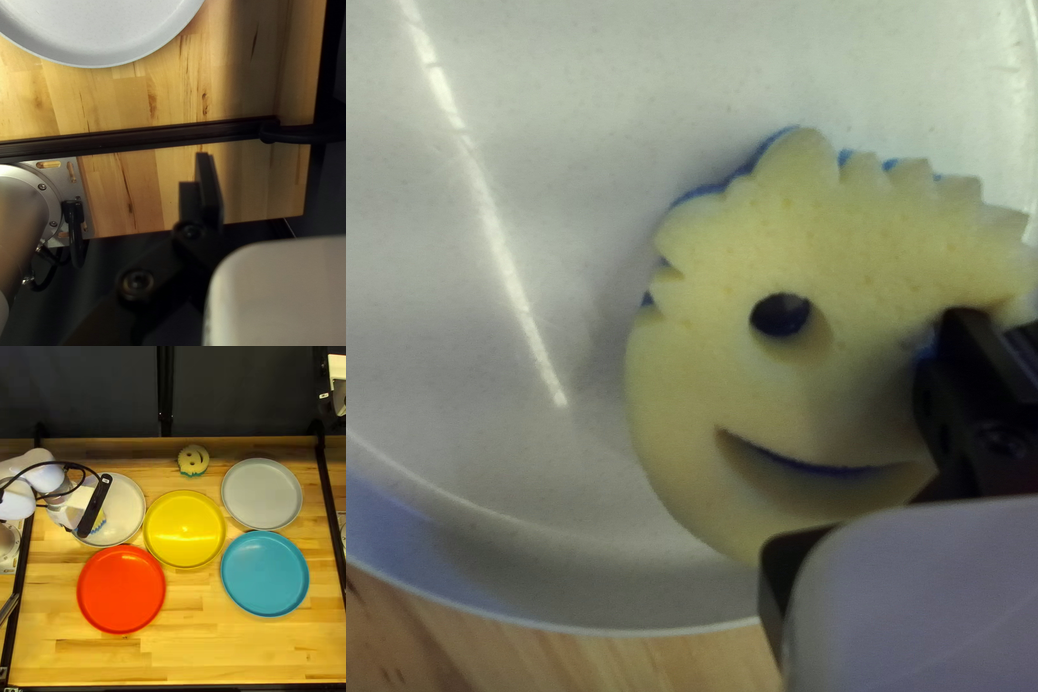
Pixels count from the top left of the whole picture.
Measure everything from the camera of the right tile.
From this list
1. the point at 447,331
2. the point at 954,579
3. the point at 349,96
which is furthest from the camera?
the point at 447,331

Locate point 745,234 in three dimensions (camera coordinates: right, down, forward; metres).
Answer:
(0.011, -0.024, 0.144)

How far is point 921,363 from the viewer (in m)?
0.15

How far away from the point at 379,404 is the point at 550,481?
0.170 feet

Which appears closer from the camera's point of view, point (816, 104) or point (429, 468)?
point (816, 104)

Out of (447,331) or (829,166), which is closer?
(829,166)

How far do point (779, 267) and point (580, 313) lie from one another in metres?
0.06

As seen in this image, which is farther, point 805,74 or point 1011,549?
point 805,74

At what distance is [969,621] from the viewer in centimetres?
6.4

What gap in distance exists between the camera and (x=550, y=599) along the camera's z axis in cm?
20.0

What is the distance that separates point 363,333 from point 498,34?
0.276 ft

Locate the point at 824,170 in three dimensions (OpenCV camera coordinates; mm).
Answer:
(27, -36, 138)

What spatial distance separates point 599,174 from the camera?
0.17m

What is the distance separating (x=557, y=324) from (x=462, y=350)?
2.7cm

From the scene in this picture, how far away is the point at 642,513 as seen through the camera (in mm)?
206

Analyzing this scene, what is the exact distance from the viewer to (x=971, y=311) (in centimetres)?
14.3

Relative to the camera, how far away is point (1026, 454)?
0.11m

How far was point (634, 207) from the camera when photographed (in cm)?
17.7

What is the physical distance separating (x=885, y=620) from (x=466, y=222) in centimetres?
14.6

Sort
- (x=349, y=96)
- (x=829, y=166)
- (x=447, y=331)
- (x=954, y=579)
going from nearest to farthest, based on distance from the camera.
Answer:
(x=954, y=579), (x=829, y=166), (x=349, y=96), (x=447, y=331)

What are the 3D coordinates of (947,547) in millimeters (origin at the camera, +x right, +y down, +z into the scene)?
(28, 22, 72)

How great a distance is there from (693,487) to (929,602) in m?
0.10

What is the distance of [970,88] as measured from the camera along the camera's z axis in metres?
0.17
